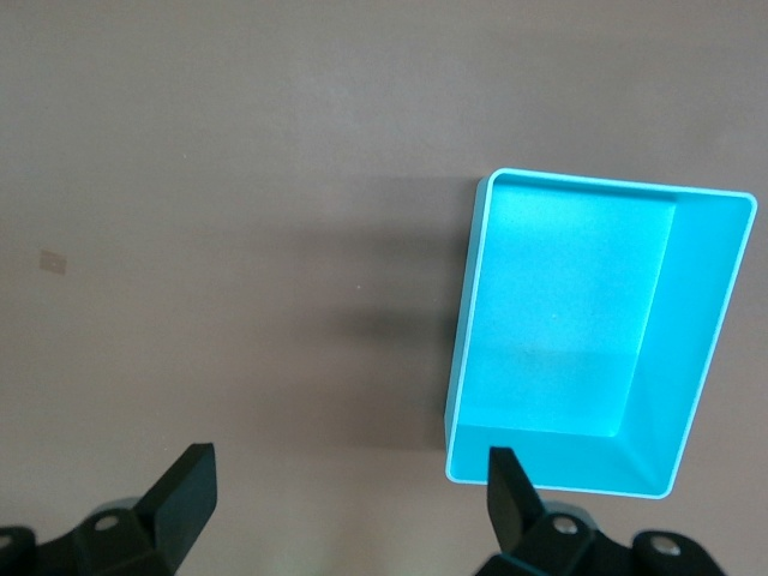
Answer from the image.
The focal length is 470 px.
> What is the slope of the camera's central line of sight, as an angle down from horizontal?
about 75 degrees
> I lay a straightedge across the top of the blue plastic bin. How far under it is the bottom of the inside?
about 0.098 meters
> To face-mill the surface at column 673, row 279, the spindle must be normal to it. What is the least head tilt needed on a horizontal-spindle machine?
about 1 degree
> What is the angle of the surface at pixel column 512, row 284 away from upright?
about 90 degrees
